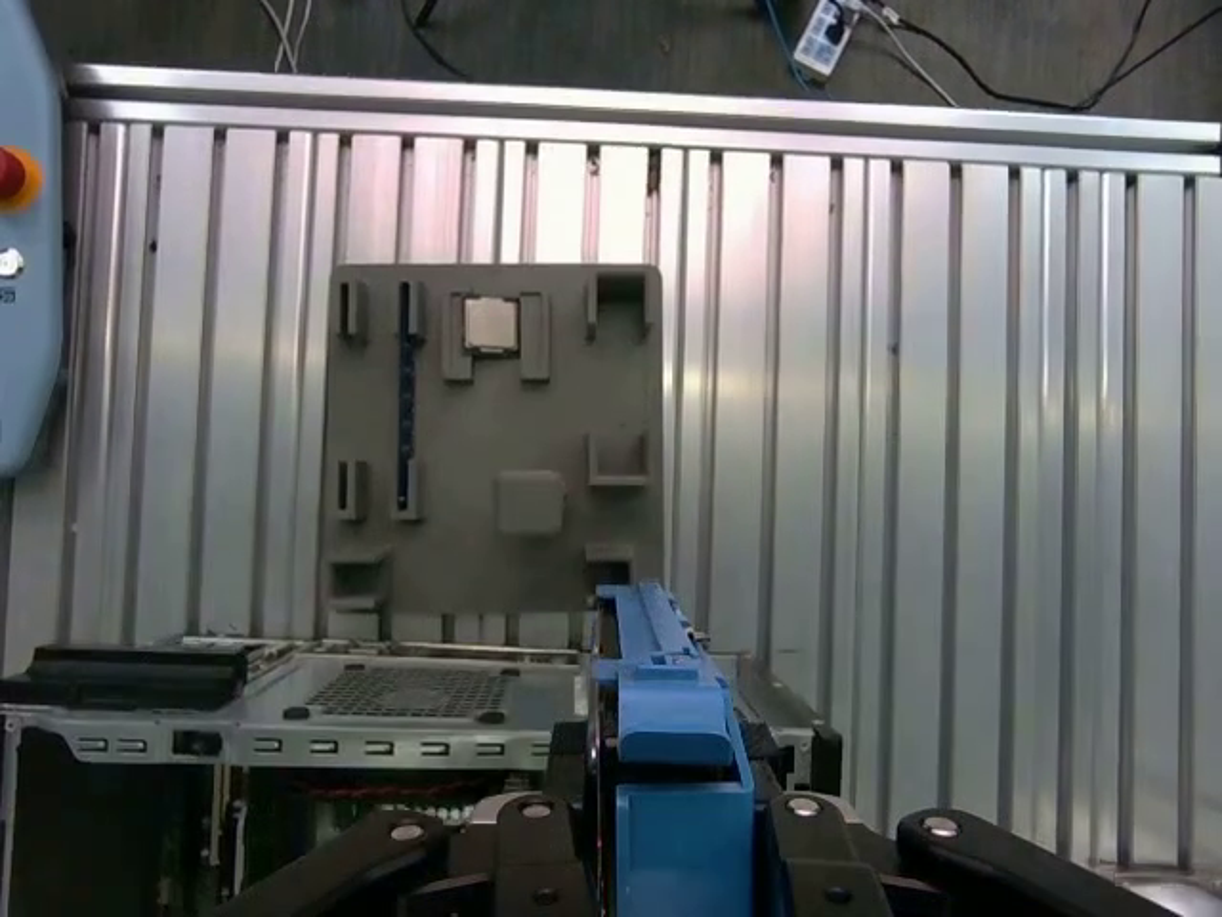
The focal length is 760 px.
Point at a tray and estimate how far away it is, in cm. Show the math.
Location: (499, 440)
Edge pixels: (491, 266), (491, 642)
Size in the image = 642 - 266 = 376 px
Actual size: about 23.5 cm
Distance from the camera = focal length * actual size / size in the image = 760 * 23.5 / 376 = 47.5 cm
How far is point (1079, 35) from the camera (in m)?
1.395
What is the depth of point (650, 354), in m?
0.479
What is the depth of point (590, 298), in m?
0.441
